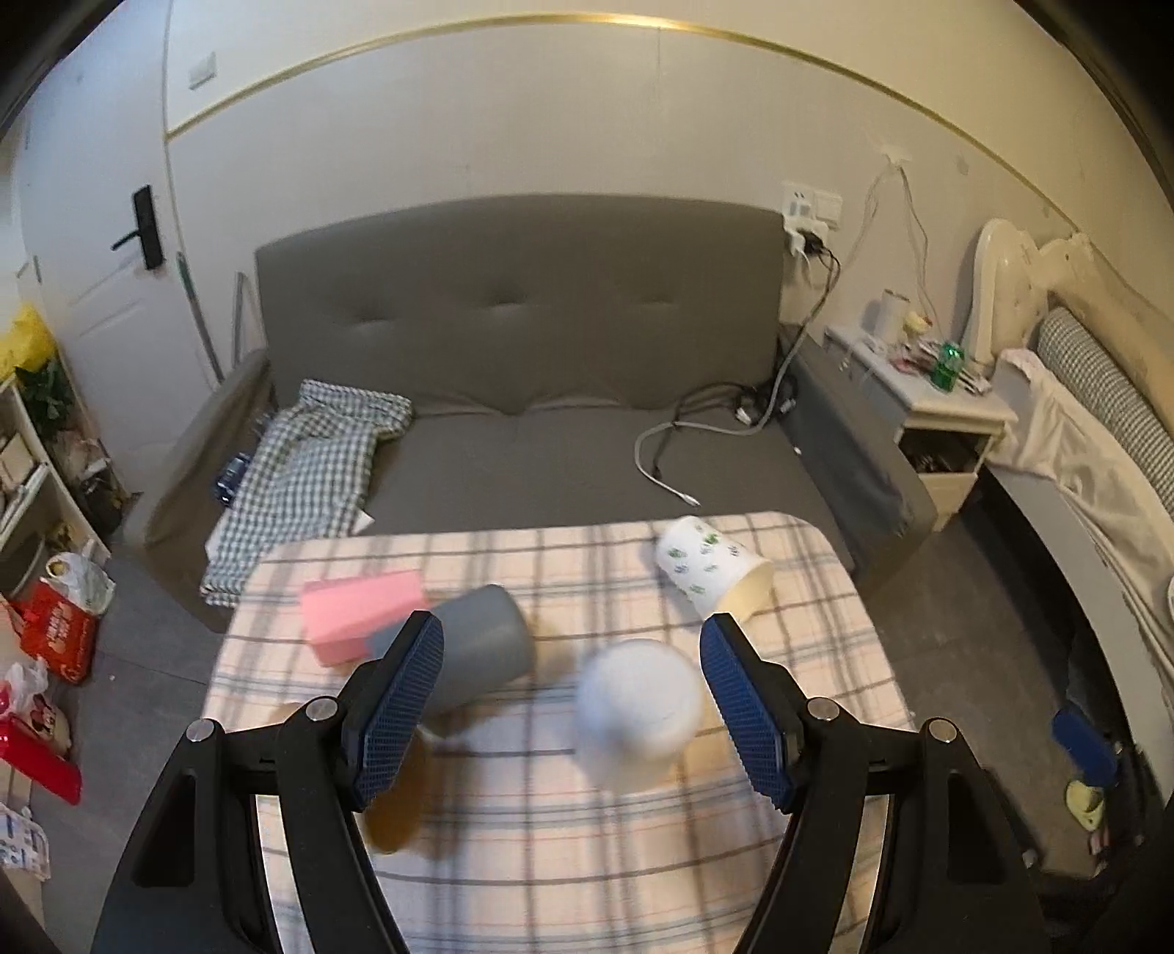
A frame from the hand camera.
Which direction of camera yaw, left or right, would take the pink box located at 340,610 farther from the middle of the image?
right
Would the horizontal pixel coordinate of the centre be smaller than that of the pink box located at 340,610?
no
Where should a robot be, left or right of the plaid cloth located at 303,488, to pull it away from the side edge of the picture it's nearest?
right
